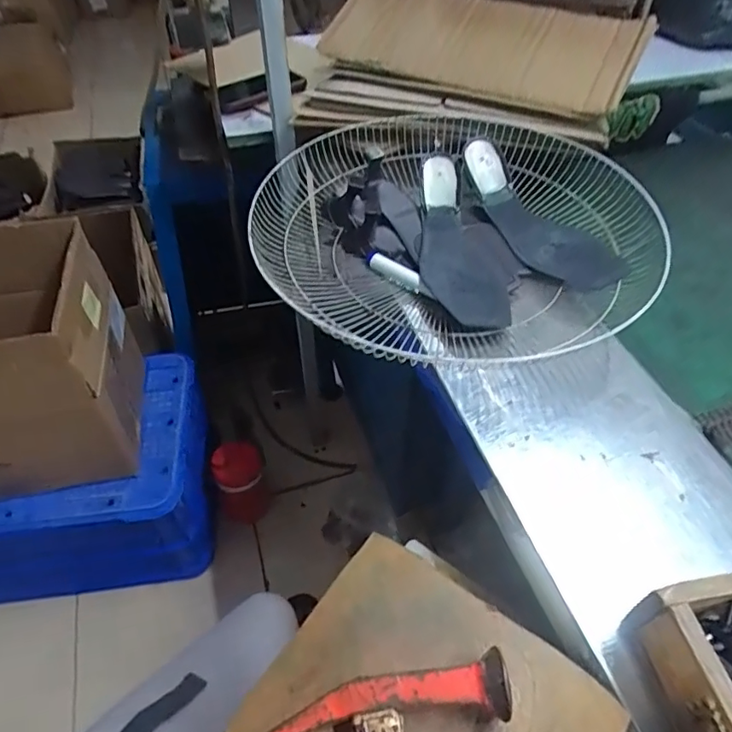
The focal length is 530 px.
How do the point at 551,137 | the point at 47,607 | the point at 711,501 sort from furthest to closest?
the point at 47,607
the point at 551,137
the point at 711,501

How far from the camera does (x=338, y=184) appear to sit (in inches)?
27.00

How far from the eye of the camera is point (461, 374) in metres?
0.517

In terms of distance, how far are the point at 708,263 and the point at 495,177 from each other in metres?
0.301

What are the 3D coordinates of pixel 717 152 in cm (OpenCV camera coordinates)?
(61.4, -37.3, 92.7)

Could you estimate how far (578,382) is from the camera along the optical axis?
20.01 inches

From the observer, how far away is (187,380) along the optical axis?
1.174m

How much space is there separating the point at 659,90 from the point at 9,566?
4.747ft

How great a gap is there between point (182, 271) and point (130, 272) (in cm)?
30.4

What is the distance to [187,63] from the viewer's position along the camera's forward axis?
35.12 inches

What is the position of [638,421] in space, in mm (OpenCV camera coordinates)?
(246, 50, 479)

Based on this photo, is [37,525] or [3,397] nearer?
[3,397]

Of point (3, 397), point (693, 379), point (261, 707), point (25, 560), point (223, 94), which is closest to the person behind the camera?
point (261, 707)

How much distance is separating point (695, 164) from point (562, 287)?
50.9cm

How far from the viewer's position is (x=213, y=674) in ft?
1.812

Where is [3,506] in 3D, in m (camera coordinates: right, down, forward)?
(-0.636, 0.246, 0.933)

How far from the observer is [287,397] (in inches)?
57.38

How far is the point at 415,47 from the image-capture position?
0.780m

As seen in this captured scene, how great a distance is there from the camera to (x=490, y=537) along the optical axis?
1067 millimetres

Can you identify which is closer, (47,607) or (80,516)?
(80,516)

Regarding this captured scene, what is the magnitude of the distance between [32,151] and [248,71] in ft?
4.129

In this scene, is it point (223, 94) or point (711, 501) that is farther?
point (223, 94)

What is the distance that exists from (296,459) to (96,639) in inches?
22.94
